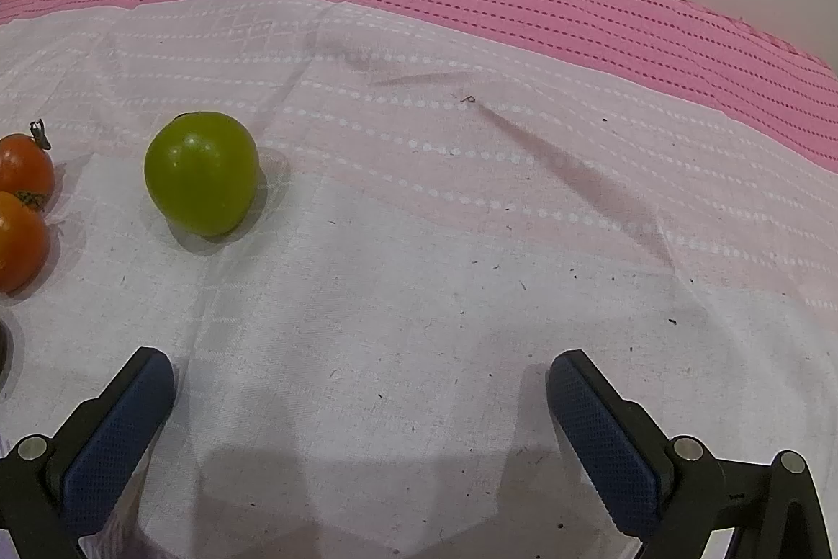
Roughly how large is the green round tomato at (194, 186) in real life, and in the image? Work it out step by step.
Real span ~ 3.6 cm
Endpoints: (175, 225), (230, 116)
Apparent span = sqrt((230 - 175)**2 + (225 - 116)**2) = 122 px
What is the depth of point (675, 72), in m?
0.206
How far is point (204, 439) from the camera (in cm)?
9.8
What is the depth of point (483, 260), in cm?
13.0
